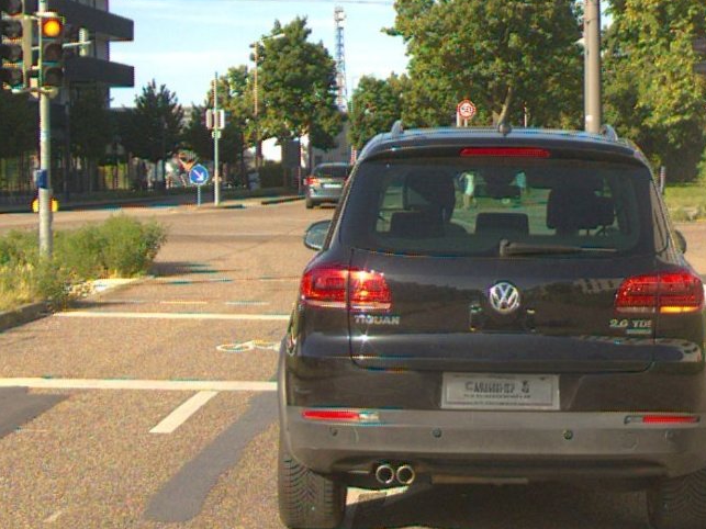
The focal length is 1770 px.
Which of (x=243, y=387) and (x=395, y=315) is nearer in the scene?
(x=395, y=315)

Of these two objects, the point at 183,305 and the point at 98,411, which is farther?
the point at 183,305

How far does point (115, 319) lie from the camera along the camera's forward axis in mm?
17898

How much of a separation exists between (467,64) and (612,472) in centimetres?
6519

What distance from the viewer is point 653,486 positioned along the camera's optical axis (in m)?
7.39

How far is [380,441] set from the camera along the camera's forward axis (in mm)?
6933

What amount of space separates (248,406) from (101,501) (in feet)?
10.7

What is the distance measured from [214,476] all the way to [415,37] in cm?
6454

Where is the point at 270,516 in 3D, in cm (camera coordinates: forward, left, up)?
(788, 35, -104)

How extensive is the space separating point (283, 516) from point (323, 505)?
0.56 metres

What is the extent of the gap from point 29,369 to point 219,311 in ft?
18.1

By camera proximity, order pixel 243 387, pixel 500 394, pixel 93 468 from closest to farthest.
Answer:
pixel 500 394 → pixel 93 468 → pixel 243 387

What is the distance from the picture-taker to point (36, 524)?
7748 mm

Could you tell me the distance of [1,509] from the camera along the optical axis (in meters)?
8.18

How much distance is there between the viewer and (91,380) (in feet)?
42.2

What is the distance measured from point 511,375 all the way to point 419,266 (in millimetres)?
536

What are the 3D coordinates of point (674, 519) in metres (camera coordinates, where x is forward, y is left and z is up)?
(7.37, -1.34, -1.02)

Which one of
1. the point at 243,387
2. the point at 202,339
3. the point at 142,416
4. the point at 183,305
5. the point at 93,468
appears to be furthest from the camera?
the point at 183,305

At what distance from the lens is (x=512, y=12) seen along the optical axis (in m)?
67.8

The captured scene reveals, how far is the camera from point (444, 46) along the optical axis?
227ft

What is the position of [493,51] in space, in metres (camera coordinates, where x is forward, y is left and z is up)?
(68.75, -5.46, 7.93)

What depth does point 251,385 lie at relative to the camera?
1259 cm

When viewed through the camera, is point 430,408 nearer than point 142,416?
Yes
